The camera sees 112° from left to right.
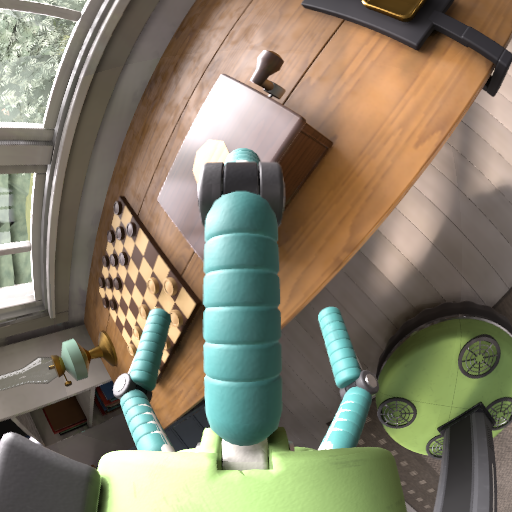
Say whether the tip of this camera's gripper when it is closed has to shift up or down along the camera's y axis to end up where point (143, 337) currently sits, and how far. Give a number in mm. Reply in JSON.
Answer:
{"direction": "down", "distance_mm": 32}

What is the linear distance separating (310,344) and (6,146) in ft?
4.075

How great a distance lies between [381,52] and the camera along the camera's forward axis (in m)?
0.191

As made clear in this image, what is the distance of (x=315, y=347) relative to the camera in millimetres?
1089

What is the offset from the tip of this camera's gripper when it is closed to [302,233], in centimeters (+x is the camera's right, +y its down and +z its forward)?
(5.6, -3.5, 14.6)

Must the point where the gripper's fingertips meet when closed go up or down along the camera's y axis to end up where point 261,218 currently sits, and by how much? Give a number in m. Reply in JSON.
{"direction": "up", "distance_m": 0.017}

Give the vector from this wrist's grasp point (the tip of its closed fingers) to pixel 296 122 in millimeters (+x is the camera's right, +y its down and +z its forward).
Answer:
(37, -112, 48)

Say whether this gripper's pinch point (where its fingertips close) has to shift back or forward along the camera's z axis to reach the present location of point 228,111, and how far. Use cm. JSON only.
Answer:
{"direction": "forward", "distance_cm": 8.3}

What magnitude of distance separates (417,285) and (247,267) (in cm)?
97.1

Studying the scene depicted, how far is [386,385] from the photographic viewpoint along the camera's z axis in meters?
0.689

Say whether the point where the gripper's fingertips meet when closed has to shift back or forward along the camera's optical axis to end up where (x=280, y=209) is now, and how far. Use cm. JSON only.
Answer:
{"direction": "back", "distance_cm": 8.4}

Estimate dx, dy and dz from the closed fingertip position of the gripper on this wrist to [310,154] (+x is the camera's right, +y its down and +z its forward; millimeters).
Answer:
(57, -105, 97)

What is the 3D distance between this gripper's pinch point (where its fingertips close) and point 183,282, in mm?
288

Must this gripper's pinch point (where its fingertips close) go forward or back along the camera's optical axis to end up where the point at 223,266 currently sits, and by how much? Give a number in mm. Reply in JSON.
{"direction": "back", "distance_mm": 90}

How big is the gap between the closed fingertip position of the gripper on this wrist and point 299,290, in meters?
0.168

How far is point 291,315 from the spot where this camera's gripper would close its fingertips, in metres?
0.184

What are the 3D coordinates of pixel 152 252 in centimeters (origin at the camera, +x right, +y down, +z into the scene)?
(-17.8, -0.6, 42.8)

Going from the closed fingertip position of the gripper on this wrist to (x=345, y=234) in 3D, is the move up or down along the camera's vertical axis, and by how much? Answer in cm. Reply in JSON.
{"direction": "up", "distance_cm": 3.2}

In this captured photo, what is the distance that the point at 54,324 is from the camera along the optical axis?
0.770m

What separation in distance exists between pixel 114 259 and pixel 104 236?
0.120 m
